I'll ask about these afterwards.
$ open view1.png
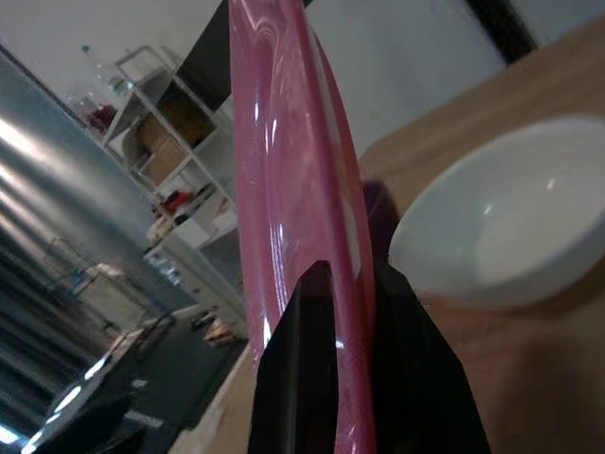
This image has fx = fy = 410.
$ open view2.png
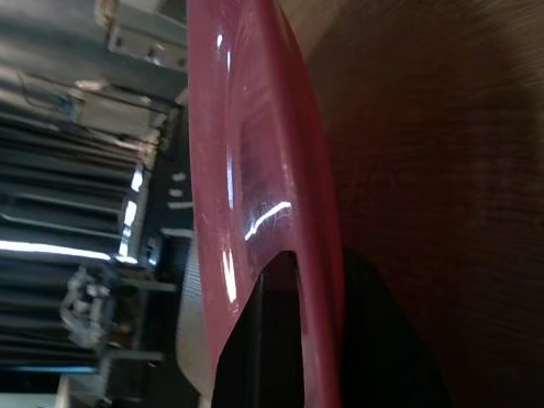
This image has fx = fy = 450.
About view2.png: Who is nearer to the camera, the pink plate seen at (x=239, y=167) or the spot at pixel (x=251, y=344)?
spot at pixel (x=251, y=344)
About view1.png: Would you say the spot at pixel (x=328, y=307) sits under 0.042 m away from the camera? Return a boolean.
False
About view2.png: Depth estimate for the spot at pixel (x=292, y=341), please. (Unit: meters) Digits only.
0.070
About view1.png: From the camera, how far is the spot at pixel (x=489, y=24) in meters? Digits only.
0.800
